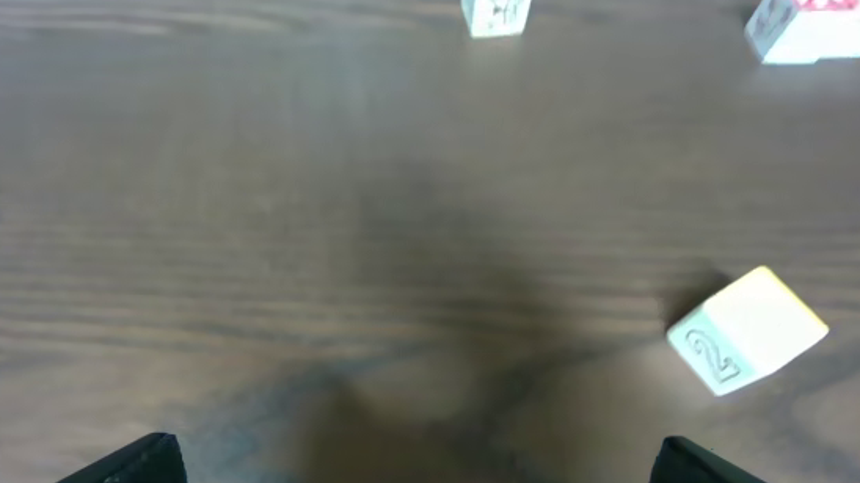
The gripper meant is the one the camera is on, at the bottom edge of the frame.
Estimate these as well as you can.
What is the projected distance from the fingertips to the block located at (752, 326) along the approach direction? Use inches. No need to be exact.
3
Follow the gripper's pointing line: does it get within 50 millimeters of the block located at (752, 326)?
No.
